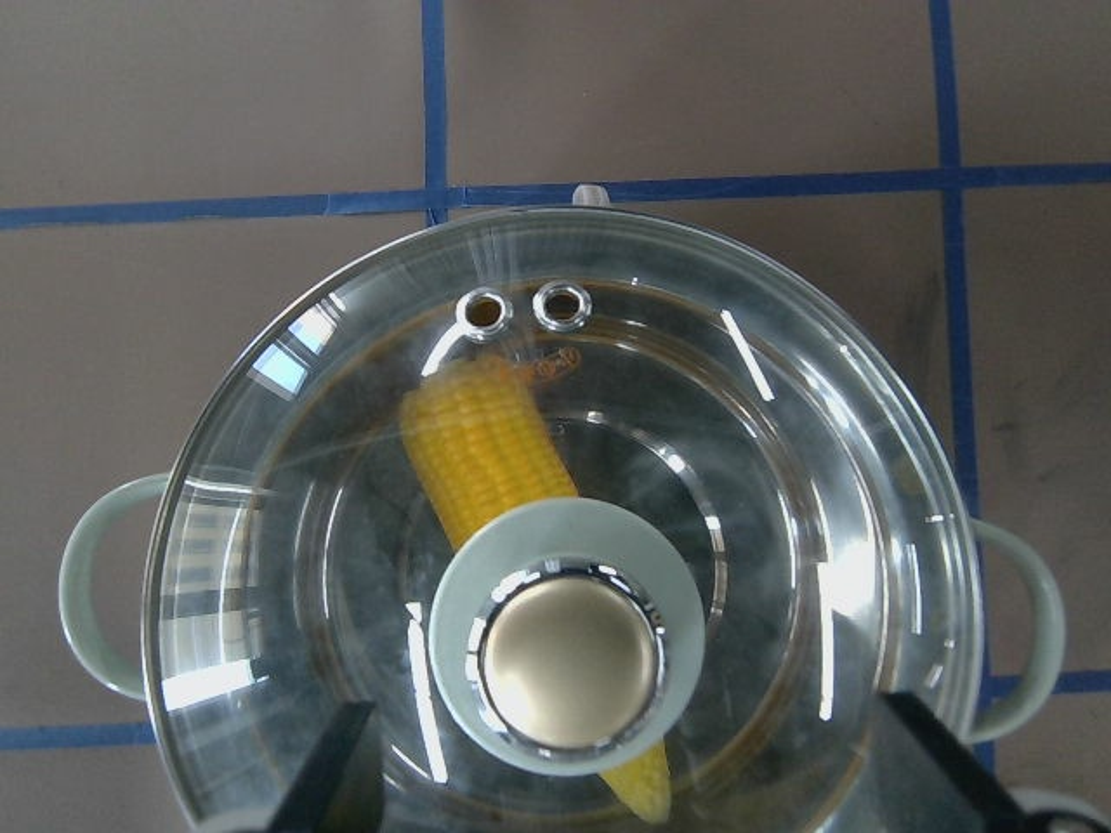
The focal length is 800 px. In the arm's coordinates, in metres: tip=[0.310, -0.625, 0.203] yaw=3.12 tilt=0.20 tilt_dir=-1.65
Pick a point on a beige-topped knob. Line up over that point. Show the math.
Beige-topped knob: at (573, 658)
Going straight down, the gripper lands at: (618, 705)
Error right in the image ≈ -0.009 m
Error up in the image ≈ 0.010 m
Image right, in the arm's axes = (cos(yaw), sin(yaw)) = (cos(3.12), sin(3.12)) = (-1.000, 0.022)
Image up, in the arm's axes = (-sin(yaw), cos(yaw)) = (-0.022, -1.000)
Move = error right × image right + error up × image up = -0.009 × (-1.000, 0.022) + 0.010 × (-0.022, -1.000) = (0.009, -0.010) m
New position = tip + move = (0.310, -0.625) + (0.009, -0.010) = (0.319, -0.635) m
Length of the move = √(0.009² + (-0.010)²) = 0.013 m
Lined up before moving (within 0.02 m)? 0.013 < 0.02, so yes
